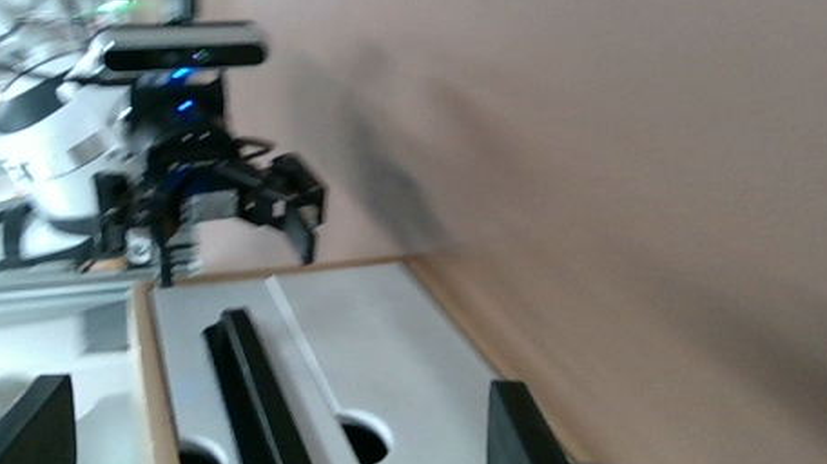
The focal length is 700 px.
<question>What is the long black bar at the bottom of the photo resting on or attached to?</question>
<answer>a pale grey-white panel</answer>
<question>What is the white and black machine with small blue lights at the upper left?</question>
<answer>a robot arm</answer>
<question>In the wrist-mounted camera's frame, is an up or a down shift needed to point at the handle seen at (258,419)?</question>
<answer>down</answer>
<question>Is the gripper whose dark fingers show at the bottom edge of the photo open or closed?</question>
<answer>open</answer>
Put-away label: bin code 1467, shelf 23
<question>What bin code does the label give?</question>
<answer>1467</answer>
